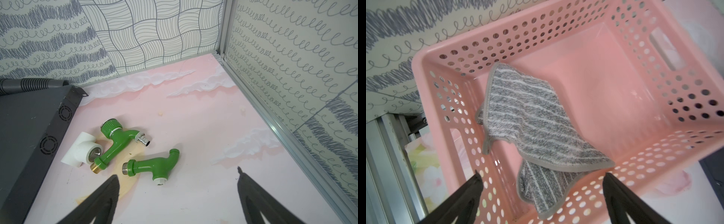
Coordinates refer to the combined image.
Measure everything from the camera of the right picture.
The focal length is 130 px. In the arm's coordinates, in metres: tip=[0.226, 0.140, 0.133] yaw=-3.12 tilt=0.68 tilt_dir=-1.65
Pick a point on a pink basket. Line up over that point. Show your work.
Pink basket: pixel (424, 81)
Spot straight below the gripper: (538, 161)
Error right in the picture ≈ -0.134 m
Error up in the picture ≈ 0.089 m
Picture right, in the arm's axes = (cos(yaw), sin(yaw)) = (cos(-3.12), sin(-3.12)) = (-1.000, -0.022)
Picture up, in the arm's axes = (-sin(yaw), cos(yaw)) = (0.022, -1.000)
Move = error right × picture right + error up × picture up = -0.134 × (-1.000, -0.022) + 0.089 × (0.022, -1.000) = (0.136, -0.086) m
Goal = tip + move = (0.226, 0.140) + (0.136, -0.086) = (0.362, 0.054) m
Distance to move = √(0.136² + (-0.086)²) = 0.161 m
Lined up before moving (within 0.02 m)? 0.161 ≥ 0.02, so no
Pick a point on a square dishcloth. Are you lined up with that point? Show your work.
Square dishcloth: pixel (534, 123)
Spot straight below the gripper: (538, 161)
Error right in the picture ≈ -0.006 m
Error up in the picture ≈ 0.046 m
Picture right, in the arm's axes = (cos(yaw), sin(yaw)) = (cos(-3.12), sin(-3.12)) = (-1.000, -0.022)
Picture up, in the arm's axes = (-sin(yaw), cos(yaw)) = (0.022, -1.000)
Move = error right × picture right + error up × picture up = -0.006 × (-1.000, -0.022) + 0.046 × (0.022, -1.000) = (0.007, -0.046) m
Goal = tip + move = (0.226, 0.140) + (0.007, -0.046) = (0.233, 0.094) m
Distance to move = √(0.007² + (-0.046)²) = 0.047 m
Lined up (within 0.02 m)? 0.047 ≥ 0.02, so no
